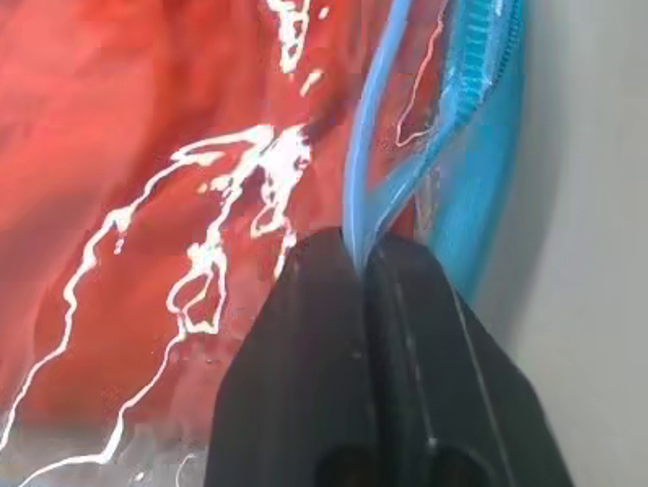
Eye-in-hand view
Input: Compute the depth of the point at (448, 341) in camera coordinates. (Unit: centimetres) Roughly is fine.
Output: 7 centimetres.
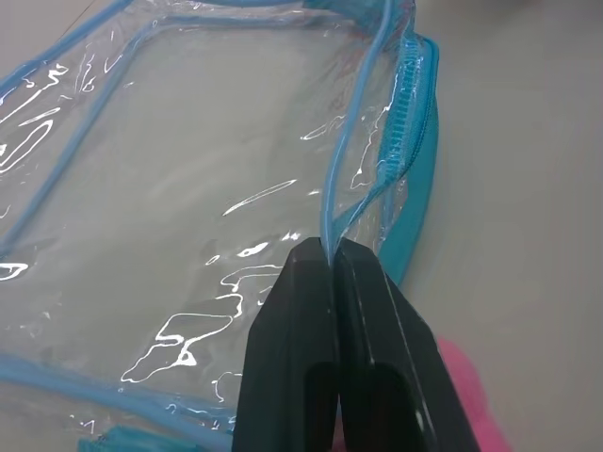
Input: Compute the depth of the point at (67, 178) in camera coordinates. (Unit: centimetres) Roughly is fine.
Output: 18 centimetres.
